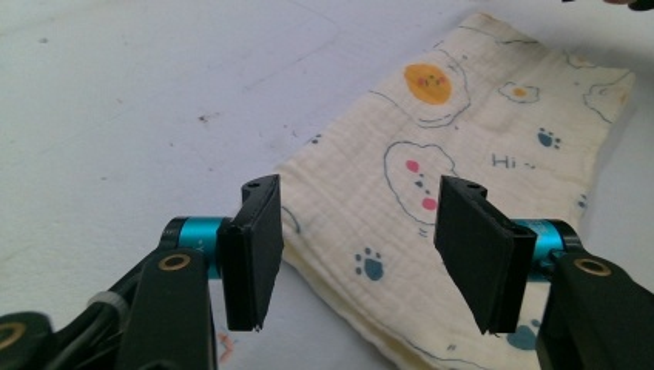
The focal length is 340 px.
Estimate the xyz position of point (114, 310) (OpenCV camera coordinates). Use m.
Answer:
(-0.039, 0.023, 0.062)

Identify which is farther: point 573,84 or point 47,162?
point 573,84

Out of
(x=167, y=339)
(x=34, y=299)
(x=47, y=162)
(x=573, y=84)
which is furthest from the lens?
(x=573, y=84)

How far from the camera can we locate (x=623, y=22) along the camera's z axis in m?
0.367

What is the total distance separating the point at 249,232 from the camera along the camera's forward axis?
0.073 meters

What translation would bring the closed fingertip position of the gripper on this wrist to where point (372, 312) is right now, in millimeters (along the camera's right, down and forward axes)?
(9, 45, 25)

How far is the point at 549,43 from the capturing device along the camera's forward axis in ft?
1.051

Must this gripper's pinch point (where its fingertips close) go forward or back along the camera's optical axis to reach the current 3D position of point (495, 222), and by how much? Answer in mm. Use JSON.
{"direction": "back", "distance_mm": 39}

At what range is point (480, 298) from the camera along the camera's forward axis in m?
0.078

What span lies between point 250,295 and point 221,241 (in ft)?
0.045

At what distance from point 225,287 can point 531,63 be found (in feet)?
0.984

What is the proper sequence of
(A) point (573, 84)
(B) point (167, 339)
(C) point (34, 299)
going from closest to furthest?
(B) point (167, 339) < (C) point (34, 299) < (A) point (573, 84)

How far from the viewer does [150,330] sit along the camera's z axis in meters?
0.051

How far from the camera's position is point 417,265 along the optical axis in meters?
0.158

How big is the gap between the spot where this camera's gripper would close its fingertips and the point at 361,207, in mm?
52

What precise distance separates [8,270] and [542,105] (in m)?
0.324

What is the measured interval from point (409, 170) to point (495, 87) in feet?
0.397

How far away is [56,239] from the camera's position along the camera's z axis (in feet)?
0.505

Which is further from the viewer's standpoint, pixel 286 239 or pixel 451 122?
pixel 451 122

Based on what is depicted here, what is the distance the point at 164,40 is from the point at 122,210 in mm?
164

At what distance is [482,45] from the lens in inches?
10.35

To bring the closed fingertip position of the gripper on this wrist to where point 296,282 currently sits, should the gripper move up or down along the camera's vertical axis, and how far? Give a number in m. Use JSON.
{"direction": "down", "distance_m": 0.037}

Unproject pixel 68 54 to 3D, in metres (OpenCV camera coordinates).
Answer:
(-0.190, -0.096, 0.243)

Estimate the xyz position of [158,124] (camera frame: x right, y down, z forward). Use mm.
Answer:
(-105, -38, 206)

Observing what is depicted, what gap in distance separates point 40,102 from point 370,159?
0.210 metres

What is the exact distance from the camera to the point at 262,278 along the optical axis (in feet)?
0.265
